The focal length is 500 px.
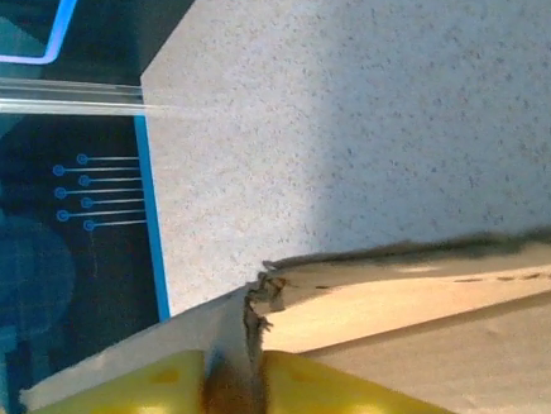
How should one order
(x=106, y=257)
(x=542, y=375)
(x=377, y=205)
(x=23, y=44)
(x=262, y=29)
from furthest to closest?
(x=106, y=257), (x=23, y=44), (x=262, y=29), (x=377, y=205), (x=542, y=375)

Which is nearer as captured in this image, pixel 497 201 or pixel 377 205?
pixel 497 201

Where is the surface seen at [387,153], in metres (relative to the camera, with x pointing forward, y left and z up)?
(0.364, -0.080, 0.038)

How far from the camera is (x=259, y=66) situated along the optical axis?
1.617 feet

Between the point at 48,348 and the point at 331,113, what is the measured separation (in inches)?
21.42

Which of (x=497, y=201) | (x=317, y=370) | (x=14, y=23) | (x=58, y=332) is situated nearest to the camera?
(x=317, y=370)

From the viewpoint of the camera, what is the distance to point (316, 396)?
74 mm

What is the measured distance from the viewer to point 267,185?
49.4 cm

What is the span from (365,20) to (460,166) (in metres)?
0.135

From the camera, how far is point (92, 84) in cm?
77.3

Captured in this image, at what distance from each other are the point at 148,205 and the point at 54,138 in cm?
18.4

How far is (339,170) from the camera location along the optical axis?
407mm

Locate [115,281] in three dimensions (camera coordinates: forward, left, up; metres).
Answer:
(0.764, 0.252, -0.118)

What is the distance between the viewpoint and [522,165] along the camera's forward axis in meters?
0.284

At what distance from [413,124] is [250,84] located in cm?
21.5

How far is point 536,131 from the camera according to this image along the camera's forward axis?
0.277m

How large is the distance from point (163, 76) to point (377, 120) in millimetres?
428

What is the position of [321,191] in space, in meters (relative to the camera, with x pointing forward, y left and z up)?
(0.427, -0.038, 0.013)

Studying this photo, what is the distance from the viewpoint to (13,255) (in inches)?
27.11

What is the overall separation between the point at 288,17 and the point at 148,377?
422 mm

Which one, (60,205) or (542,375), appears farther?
(60,205)

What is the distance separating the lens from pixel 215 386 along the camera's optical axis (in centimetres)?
9.4
